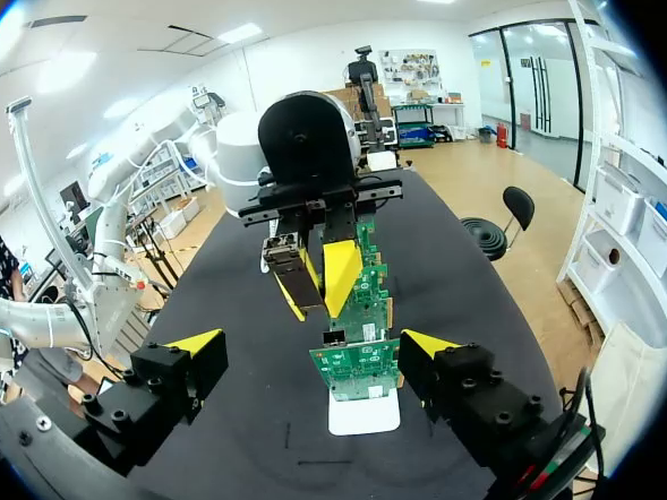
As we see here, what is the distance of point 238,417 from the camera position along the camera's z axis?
0.757 ft

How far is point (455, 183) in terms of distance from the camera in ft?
7.536

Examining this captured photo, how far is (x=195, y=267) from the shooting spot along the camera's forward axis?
1.766 feet

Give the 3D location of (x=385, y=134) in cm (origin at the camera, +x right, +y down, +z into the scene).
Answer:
(73.9, -161.3, 300.9)

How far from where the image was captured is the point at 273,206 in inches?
7.32

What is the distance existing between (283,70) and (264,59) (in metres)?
0.421

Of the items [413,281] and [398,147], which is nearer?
[413,281]

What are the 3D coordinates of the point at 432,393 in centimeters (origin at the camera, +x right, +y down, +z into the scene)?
(3.6, 5.1, 7.0)

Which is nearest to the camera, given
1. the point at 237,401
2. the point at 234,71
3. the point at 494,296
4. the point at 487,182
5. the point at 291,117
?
the point at 291,117

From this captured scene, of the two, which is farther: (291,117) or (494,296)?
(494,296)

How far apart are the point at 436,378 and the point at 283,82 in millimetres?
4349

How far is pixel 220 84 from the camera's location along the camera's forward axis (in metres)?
3.154

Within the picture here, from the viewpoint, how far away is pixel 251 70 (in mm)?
3062

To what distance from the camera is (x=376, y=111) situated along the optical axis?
7.055 feet

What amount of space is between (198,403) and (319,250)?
0.437 metres

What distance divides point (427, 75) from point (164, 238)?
4.997m

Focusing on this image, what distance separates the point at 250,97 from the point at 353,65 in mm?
2396

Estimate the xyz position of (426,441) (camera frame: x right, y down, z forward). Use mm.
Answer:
(100, 200, 176)

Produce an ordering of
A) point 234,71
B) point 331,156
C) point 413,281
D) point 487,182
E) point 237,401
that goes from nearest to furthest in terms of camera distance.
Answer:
point 331,156 < point 237,401 < point 413,281 < point 487,182 < point 234,71

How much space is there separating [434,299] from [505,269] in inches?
52.94

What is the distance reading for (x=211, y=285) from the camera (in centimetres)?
46.8

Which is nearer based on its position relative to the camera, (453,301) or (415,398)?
(415,398)

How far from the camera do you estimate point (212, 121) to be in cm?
342.1
